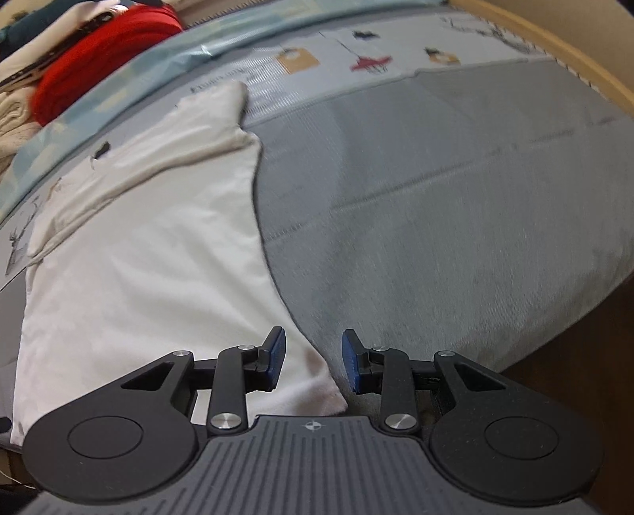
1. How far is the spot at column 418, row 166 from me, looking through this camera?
About 282 mm from the camera.
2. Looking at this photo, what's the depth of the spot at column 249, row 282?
I'd estimate 257 mm.
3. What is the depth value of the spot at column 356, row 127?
Estimated at 330 mm.
